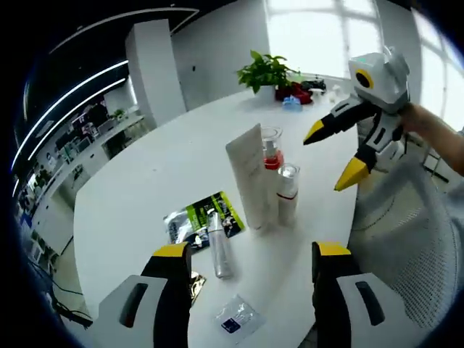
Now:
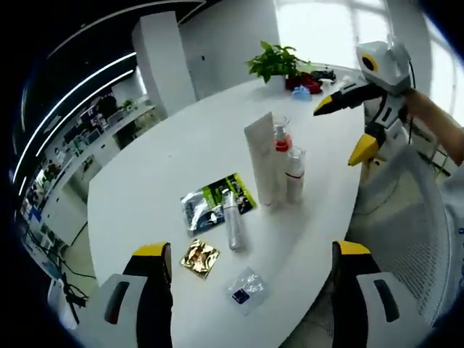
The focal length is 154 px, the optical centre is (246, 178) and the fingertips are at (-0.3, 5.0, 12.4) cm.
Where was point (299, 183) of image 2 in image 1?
[291, 204]
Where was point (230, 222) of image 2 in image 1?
[215, 247]
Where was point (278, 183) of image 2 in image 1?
[269, 204]
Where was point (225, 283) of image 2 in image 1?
[213, 312]
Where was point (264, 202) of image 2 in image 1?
[253, 226]
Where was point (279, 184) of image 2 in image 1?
[270, 205]
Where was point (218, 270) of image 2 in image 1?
[205, 298]
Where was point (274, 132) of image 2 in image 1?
[263, 147]
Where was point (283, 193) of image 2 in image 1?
[274, 214]
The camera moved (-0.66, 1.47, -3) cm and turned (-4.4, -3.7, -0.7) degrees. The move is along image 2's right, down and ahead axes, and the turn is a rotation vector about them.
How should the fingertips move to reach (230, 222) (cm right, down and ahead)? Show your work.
Same point in image 1: (215, 247)
Lens distortion: too large to triangulate
Depth by eye ≈ 26.5 cm
Right of the camera ≈ -2.9 cm
Down from the camera ≈ 7.8 cm
From the fingertips = (right, down, depth) − fingertips = (-2.9, 7.8, 26.5) − (-0.3, 5.0, 12.4) = (-2.6, 2.8, 14.1) cm
Between the fingers? no
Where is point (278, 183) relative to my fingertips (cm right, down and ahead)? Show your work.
Same point in image 1: (269, 204)
Lens distortion: small
With the camera's turn undone = (269, 204) rotated by (4.4, 3.7, 0.7) degrees = (279, 193)
Parallax in y = 193 − 183 = 10 px
Pixels from centre = 193 − 178 = 15 px
Depth = (focal length × move down − pixels from centre × move ahead) / parallax = (154 × 1.47 − 15 × (-3)) / 10 = (226.38 − (-45)) / 10 = 271.38 / 10 = 27.1 cm
Right of the camera = (x − centre x) × depth / focal length = (278 − 246) × 27.1 / 154 = 5.6 cm
Down from the camera = (y − centre y) × depth / focal length = (183 − 178) × 27.1 / 154 = 0.9 cm
From the fingertips = (right, down, depth) − fingertips = (5.6, 0.9, 27.1) − (-0.3, 5.0, 12.4) = (5.9, -4.1, 14.7) cm
Between the fingers? no
